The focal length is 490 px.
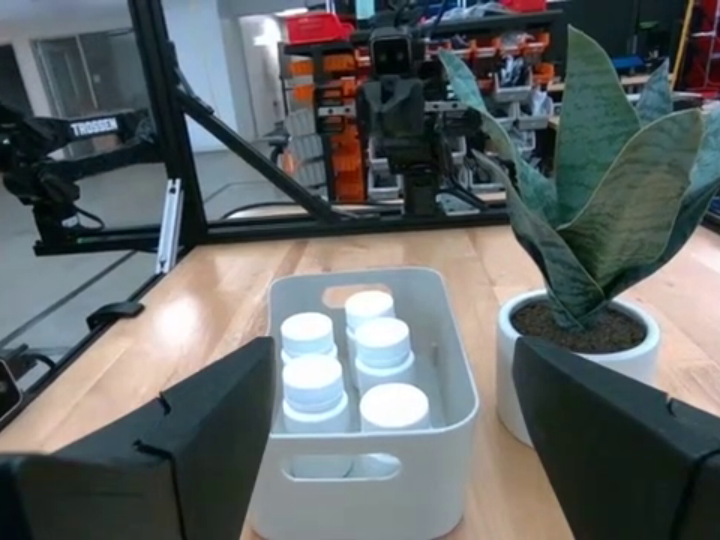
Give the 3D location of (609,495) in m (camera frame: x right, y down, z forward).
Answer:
(0.038, 0.034, 0.074)

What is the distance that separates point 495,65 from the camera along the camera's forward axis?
205.9 cm

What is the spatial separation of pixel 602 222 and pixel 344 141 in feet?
8.180

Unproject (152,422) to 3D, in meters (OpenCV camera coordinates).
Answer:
(-0.028, 0.021, 0.065)

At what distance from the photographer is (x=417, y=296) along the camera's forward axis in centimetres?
38.9

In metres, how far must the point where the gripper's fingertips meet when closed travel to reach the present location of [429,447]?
0.127

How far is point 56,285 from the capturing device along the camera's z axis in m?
2.884

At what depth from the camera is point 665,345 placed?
408 mm

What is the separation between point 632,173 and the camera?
0.202 m

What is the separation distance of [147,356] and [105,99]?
4922 millimetres

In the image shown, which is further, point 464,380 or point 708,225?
point 708,225

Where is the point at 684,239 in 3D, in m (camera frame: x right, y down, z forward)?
(0.170, -0.016, 0.257)

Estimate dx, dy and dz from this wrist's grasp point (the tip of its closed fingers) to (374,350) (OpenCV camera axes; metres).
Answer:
(0.002, 0.033, 0.203)

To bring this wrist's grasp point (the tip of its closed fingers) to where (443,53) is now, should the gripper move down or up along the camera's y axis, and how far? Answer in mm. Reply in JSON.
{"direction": "up", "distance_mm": 151}

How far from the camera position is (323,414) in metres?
0.272

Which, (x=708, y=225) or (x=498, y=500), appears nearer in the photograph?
(x=498, y=500)

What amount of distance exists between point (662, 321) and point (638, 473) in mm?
442

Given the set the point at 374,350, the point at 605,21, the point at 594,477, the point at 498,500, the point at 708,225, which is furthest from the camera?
the point at 605,21

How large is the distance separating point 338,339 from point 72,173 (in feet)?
1.906

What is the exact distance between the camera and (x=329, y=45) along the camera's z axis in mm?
2354

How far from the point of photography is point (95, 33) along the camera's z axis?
433.0 cm

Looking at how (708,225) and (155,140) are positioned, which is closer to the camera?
(708,225)

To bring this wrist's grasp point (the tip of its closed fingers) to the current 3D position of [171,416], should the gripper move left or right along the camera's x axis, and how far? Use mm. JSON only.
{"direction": "left", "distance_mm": 34}

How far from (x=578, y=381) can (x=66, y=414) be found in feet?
1.364

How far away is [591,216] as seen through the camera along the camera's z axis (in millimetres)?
235

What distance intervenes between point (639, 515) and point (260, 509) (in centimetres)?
22.0

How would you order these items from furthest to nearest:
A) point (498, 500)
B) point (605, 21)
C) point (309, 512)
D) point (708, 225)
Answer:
point (605, 21)
point (708, 225)
point (498, 500)
point (309, 512)
